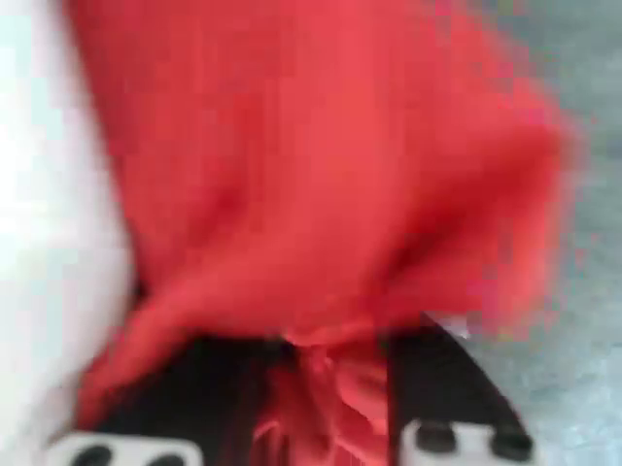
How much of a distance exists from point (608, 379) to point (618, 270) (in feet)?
0.21

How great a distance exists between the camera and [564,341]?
15.5cm

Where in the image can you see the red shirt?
[321,175]

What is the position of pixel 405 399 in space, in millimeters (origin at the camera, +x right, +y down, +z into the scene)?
(19, 33, 87)

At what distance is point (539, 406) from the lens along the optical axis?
0.594 ft

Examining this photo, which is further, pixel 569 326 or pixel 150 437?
pixel 569 326

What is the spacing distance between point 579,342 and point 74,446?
0.522ft

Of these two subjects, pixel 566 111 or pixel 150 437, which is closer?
pixel 150 437

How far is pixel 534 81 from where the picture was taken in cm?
9.7

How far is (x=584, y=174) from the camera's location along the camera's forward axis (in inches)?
4.48

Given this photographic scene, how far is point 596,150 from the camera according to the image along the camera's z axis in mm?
110

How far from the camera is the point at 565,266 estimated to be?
133 millimetres

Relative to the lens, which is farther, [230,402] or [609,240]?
[609,240]

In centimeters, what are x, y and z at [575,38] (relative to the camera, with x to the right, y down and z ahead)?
(5.6, -4.1, 9.3)

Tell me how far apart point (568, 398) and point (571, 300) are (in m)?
0.06

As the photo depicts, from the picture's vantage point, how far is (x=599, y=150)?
0.361 ft

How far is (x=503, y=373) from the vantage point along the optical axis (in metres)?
0.16

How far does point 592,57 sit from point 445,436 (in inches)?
3.35
